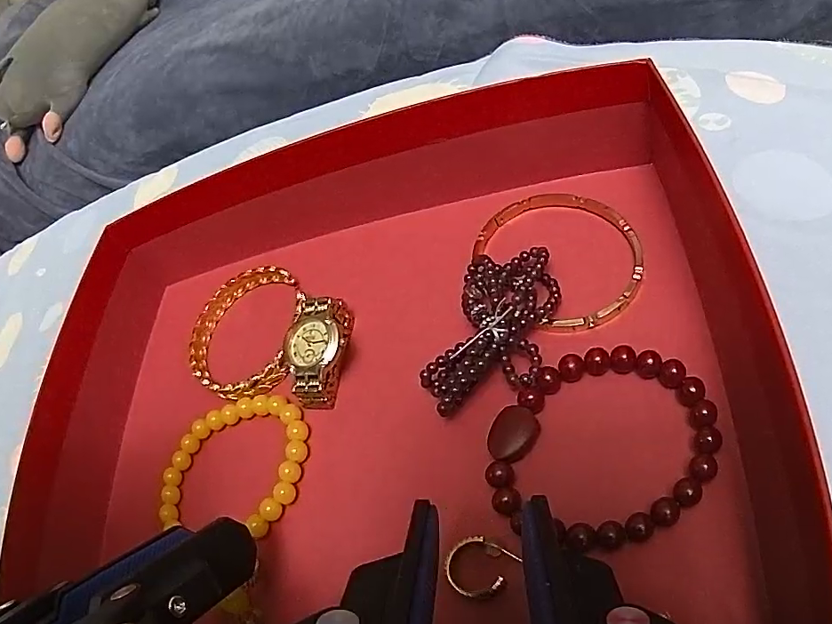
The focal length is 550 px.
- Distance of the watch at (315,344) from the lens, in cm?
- Close to 17.7 cm.
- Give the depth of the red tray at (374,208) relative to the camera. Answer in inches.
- Close to 8.3 in.
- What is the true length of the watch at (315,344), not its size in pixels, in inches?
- About 1.5 in, I think.
